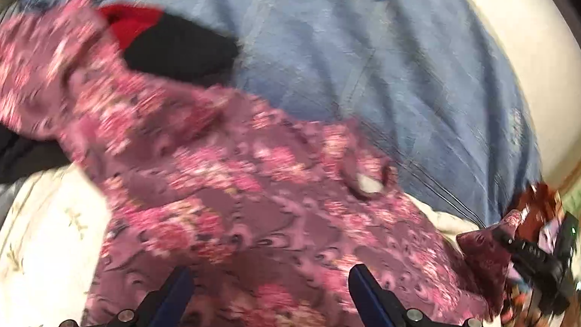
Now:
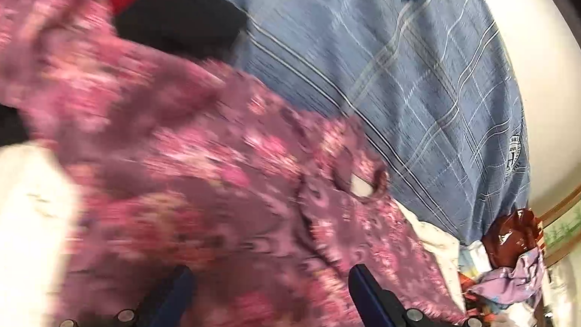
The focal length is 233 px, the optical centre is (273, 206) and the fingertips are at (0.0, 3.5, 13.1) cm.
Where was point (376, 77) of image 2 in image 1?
[365, 77]
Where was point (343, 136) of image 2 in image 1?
[344, 139]
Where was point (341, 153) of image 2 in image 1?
[345, 154]
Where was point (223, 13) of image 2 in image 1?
[216, 43]
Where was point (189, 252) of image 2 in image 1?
[210, 249]
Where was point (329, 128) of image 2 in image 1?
[330, 133]
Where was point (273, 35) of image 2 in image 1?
[263, 56]
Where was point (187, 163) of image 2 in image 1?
[203, 176]
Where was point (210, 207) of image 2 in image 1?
[227, 211]
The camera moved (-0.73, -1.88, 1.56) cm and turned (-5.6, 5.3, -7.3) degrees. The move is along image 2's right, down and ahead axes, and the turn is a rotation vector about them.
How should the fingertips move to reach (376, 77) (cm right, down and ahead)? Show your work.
In image 1: (365, 77)
Lens distortion: too large to triangulate
Depth by eye ~ 22.6 cm
Right of the camera ~ 12.3 cm
Down from the camera ~ -15.4 cm
Offset = (right, down, depth) - fingertips = (12.3, -15.4, 22.6) - (0.0, 3.5, 13.1) = (12.3, -18.9, 9.5) cm
Between the fingers? no
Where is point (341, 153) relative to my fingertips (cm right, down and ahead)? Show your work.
In image 1: (345, 154)
Lens distortion: too large to triangulate
Depth by eye ~ 24.4 cm
Right of the camera ~ 7.5 cm
Down from the camera ~ -5.9 cm
Offset = (right, down, depth) - fingertips = (7.5, -5.9, 24.4) - (0.0, 3.5, 13.1) = (7.5, -9.4, 11.3) cm
Between the fingers? no
